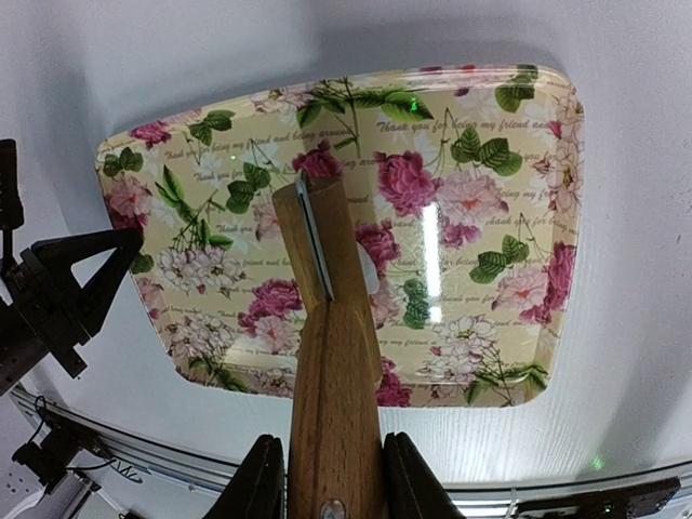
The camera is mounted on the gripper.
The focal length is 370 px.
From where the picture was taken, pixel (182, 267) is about 10.0 in away.
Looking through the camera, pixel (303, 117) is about 7.3 in away.
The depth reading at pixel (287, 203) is 5.4 in.
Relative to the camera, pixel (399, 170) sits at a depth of 7.3 in.
